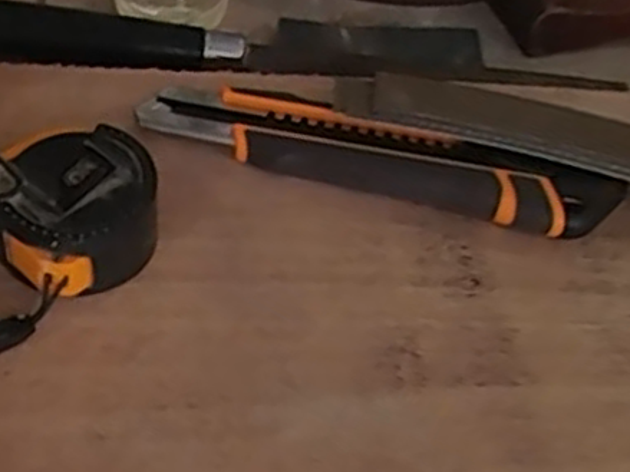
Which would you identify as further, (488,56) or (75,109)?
(488,56)

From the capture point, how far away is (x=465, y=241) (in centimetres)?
36.1

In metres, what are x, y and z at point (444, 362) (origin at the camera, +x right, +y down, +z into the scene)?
(0.045, 0.044, 0.323)

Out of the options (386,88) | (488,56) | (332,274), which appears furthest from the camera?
(488,56)

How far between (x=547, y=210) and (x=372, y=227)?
6.8 centimetres

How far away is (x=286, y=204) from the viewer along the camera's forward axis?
1.176ft

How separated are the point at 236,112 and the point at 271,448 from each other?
5.63 inches

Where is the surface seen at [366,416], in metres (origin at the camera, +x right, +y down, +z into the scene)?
(0.017, 0.060, 0.305)

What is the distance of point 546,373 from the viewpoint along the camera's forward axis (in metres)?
0.33

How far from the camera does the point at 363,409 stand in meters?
0.31

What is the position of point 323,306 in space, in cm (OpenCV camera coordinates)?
(0.3, 2.5, 33.0)

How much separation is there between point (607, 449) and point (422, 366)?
0.07 meters

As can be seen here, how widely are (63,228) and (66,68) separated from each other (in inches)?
4.85

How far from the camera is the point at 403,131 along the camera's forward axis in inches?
14.52

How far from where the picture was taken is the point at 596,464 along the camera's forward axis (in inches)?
12.04

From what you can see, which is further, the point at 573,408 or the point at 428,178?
the point at 428,178

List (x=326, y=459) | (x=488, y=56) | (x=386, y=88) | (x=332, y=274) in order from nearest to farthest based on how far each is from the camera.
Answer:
(x=326, y=459) < (x=332, y=274) < (x=386, y=88) < (x=488, y=56)

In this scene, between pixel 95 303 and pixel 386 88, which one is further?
pixel 386 88

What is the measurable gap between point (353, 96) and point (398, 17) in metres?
0.11

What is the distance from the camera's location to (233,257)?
1.112ft

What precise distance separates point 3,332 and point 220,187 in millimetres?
103

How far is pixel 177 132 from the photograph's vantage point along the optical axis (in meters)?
0.37

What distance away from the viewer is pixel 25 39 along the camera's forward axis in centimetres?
39.8
